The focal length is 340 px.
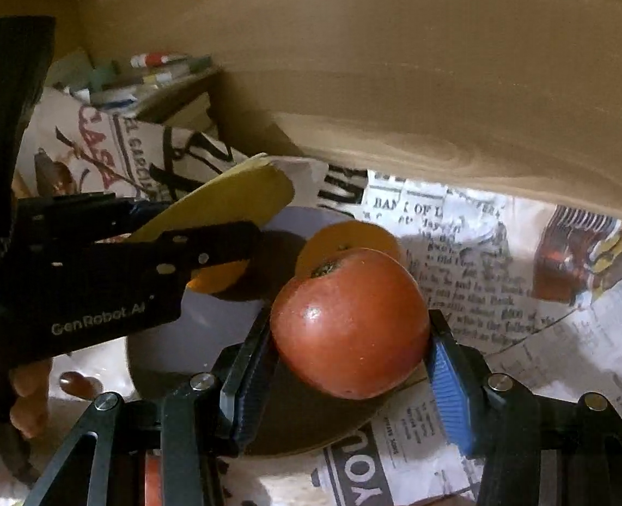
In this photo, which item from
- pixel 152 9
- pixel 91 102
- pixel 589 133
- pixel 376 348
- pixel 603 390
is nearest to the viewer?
pixel 376 348

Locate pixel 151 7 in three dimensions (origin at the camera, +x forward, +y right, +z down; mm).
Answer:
(268, -187, -264)

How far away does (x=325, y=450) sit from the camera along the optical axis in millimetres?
159

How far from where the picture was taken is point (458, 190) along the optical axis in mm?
261

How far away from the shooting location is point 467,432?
0.06 m

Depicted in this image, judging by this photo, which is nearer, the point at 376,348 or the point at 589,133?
the point at 376,348

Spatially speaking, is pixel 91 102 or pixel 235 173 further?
pixel 91 102

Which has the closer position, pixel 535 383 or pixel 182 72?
pixel 535 383

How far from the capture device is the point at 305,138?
30.9 cm

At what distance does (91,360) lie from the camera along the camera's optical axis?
21.6cm

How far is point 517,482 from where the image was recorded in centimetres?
4.1

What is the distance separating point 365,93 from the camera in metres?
0.25

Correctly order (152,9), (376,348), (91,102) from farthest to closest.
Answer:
(152,9), (91,102), (376,348)

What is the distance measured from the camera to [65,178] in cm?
30.0

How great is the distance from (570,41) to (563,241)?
0.16 meters

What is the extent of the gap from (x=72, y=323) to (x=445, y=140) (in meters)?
0.26

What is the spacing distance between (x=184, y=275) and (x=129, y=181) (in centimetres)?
21.9

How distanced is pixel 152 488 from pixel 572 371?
24.9 centimetres

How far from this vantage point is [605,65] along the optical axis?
130mm

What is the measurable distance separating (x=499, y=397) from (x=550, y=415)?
0.050 feet

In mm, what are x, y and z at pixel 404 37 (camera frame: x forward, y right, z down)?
(198, 64, -153)

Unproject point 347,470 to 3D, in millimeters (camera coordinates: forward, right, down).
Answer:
(150, 16, 114)

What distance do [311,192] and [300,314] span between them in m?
0.22
